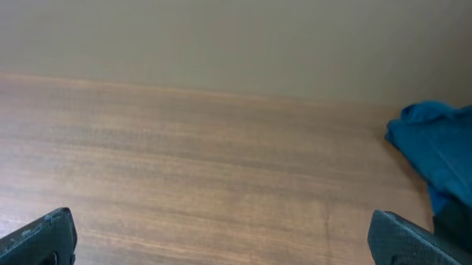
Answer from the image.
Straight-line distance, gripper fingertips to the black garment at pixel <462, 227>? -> 32.0 cm.
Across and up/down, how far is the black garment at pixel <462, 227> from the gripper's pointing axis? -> 23.0 cm to the right / 15.9 cm down.
